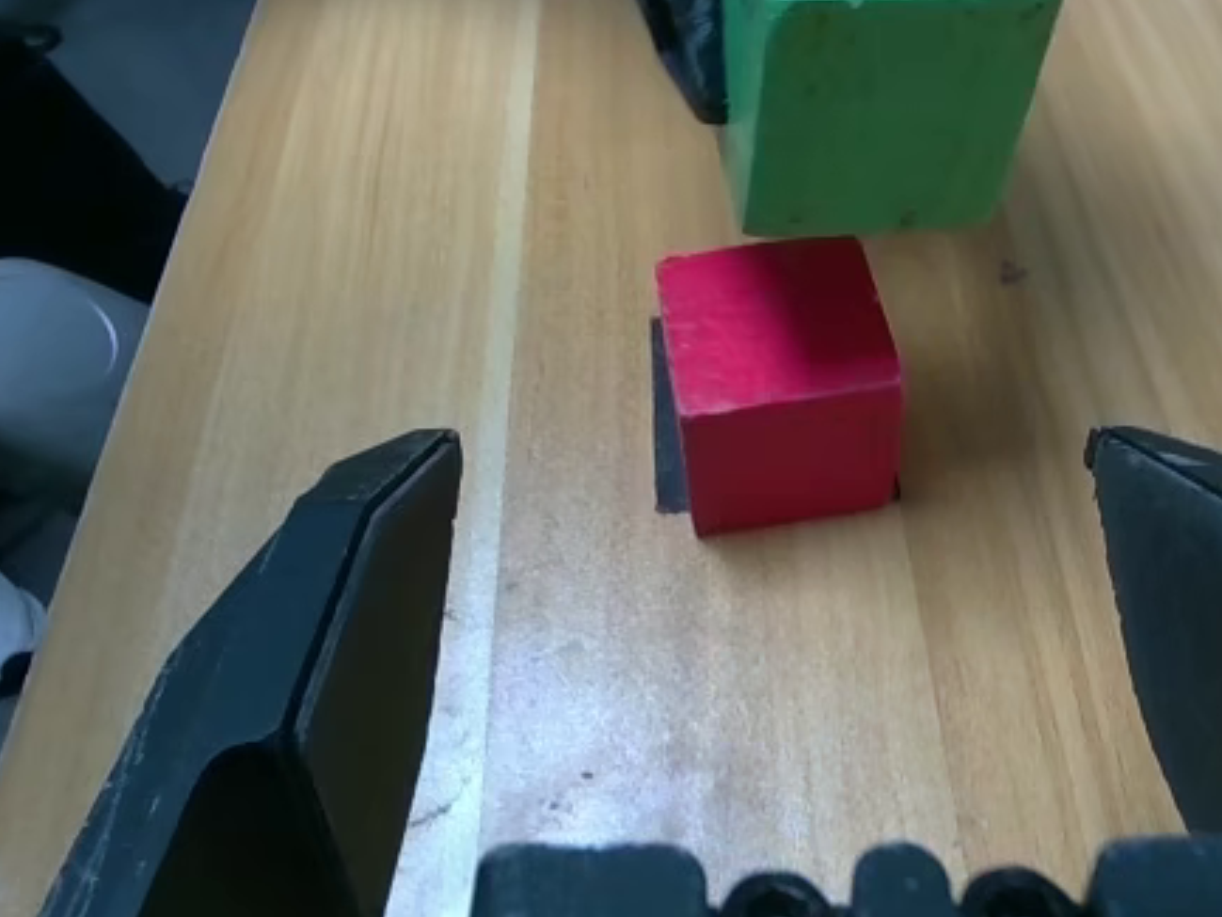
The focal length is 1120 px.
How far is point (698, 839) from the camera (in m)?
0.184
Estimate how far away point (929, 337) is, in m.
0.248
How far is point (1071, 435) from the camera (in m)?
0.228
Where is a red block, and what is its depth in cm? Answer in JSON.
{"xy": [783, 362], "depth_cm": 19.5}
